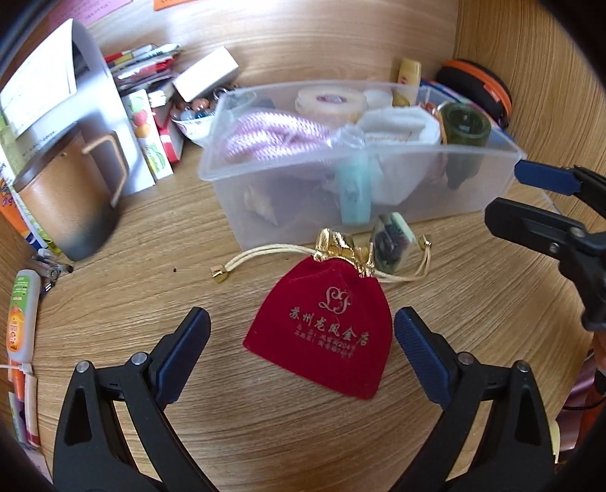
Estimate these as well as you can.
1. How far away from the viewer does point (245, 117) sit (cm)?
10.5 centimetres.
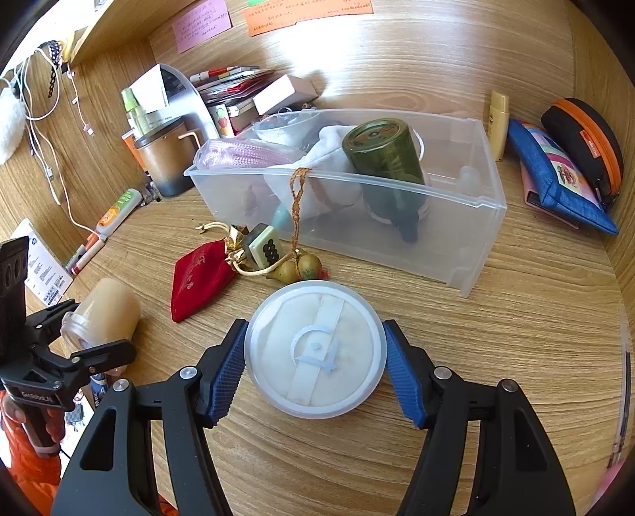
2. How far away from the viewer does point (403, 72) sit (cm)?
25.9 centimetres.
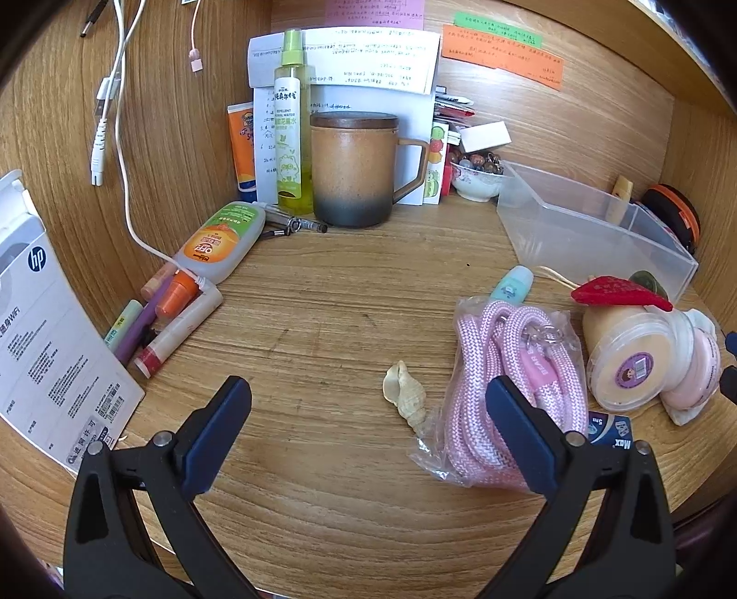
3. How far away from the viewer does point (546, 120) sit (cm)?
33.3 centimetres.
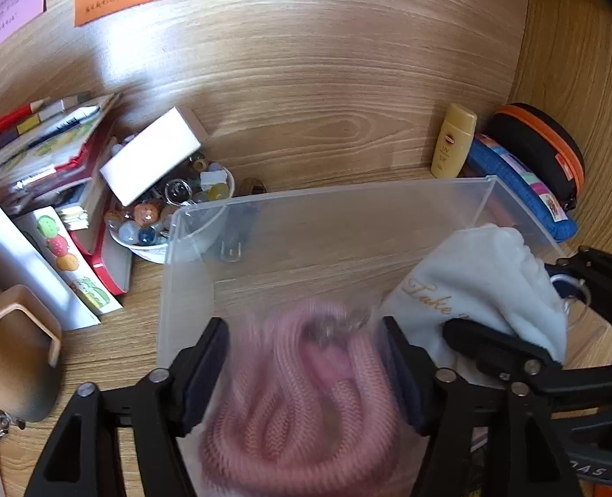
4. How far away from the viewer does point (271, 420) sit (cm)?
7.5 centimetres.
